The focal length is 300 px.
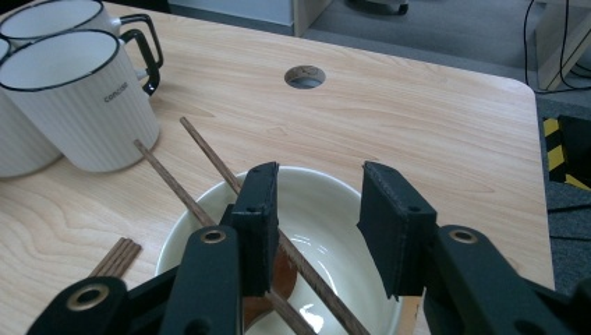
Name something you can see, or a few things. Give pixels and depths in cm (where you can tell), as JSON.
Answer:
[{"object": "chopsticks", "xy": [215, 159]}, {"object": "bowl", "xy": [328, 210], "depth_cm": 19.1}]

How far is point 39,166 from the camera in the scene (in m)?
0.280

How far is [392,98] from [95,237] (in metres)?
0.311

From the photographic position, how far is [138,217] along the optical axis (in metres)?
0.248

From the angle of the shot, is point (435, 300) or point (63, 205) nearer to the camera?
point (435, 300)

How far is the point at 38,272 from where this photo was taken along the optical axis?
22.1cm

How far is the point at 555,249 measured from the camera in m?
0.833

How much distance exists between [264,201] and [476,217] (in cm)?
22.1

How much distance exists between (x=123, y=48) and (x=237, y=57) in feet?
0.572

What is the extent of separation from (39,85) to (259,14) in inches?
59.54

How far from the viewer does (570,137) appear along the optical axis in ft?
3.489

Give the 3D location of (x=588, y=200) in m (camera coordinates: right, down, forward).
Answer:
(0.902, 0.101, 0.923)

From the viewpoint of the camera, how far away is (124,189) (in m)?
0.267

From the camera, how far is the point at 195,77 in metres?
0.373

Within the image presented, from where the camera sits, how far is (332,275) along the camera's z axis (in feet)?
0.650

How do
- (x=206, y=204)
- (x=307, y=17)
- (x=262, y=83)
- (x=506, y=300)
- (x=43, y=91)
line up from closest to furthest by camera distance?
(x=506, y=300) < (x=206, y=204) < (x=43, y=91) < (x=262, y=83) < (x=307, y=17)

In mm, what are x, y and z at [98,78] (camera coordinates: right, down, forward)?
(-142, -64, 218)

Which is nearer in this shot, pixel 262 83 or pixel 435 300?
pixel 435 300
